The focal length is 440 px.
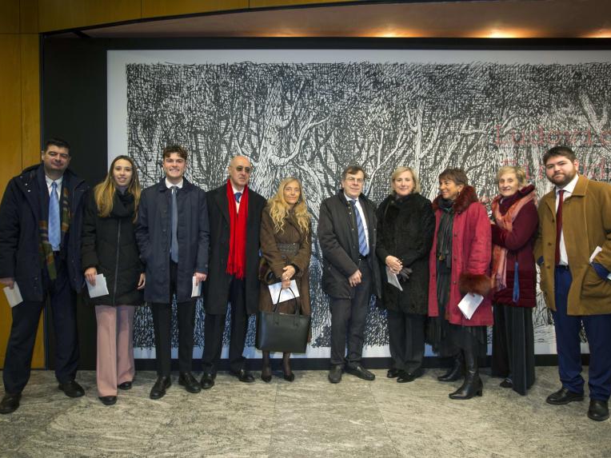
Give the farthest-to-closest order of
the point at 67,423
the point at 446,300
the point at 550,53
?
the point at 550,53 → the point at 446,300 → the point at 67,423

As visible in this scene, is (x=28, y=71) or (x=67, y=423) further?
(x=28, y=71)

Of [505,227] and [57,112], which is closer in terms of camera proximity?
[505,227]

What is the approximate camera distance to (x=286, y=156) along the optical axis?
405cm

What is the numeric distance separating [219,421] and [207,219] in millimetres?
1456

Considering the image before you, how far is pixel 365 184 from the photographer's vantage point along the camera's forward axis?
4088 mm

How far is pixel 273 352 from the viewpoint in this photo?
3903 millimetres

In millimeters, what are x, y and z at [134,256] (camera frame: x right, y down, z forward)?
(-1265, 208, 3270)

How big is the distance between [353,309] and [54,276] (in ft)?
7.55

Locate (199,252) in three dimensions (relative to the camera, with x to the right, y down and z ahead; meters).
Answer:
(-0.80, 0.18, 3.34)

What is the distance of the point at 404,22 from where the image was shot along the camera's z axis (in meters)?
3.88

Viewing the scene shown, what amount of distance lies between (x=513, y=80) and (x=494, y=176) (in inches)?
35.7

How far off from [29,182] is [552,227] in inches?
147

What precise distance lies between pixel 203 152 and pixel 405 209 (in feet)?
6.15

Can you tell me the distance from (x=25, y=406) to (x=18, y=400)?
0.06m

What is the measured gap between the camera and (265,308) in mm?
3579

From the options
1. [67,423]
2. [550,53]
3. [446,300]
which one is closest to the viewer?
[67,423]

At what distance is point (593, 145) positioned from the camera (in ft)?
13.6

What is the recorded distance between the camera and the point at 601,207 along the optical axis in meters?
2.97

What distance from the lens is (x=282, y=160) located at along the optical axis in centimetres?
405

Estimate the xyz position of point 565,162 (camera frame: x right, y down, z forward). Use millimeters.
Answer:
(1806, -460, 3052)

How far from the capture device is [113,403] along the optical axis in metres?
3.16

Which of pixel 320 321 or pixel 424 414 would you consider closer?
pixel 424 414
